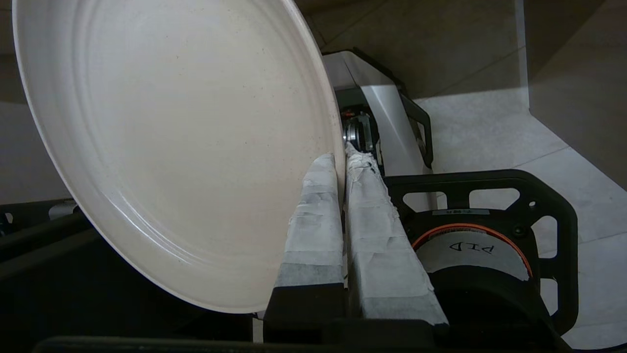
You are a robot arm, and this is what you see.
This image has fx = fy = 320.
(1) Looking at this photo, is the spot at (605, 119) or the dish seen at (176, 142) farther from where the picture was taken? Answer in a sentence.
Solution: Comparing the dish seen at (176, 142) and the spot at (605, 119), the more distant object is the spot at (605, 119).
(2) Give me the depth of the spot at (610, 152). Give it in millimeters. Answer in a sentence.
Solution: From where the picture was taken, the spot at (610, 152) is about 454 millimeters away.
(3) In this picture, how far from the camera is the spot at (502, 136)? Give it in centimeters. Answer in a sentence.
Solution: Seen from the camera, the spot at (502, 136) lies at a depth of 93.1 centimeters.
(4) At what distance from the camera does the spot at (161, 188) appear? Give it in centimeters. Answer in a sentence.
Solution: The depth of the spot at (161, 188) is 19.7 centimeters.
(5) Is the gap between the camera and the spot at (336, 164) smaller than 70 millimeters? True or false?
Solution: False
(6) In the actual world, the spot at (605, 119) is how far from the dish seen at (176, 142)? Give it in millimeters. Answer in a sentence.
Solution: The spot at (605, 119) and the dish seen at (176, 142) sit about 576 millimeters from each other.
